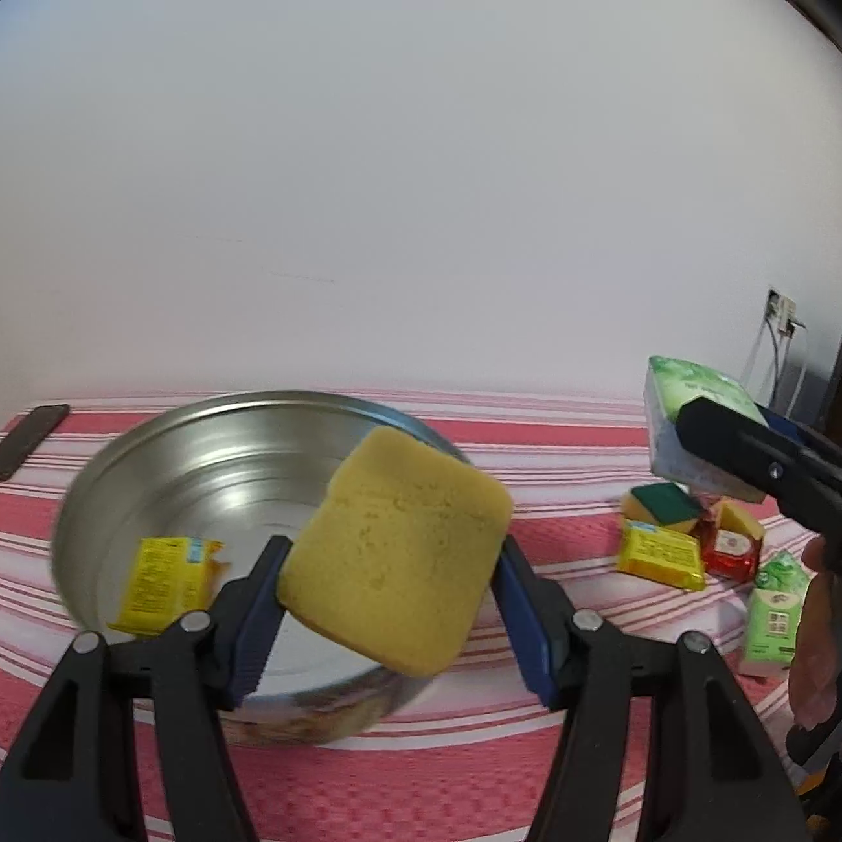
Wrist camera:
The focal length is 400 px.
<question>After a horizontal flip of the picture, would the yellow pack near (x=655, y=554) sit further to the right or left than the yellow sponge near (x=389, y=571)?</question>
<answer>Left</answer>
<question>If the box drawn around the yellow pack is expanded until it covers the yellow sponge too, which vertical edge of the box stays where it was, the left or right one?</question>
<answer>Right</answer>
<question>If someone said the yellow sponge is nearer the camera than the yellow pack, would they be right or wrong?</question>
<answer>Right</answer>
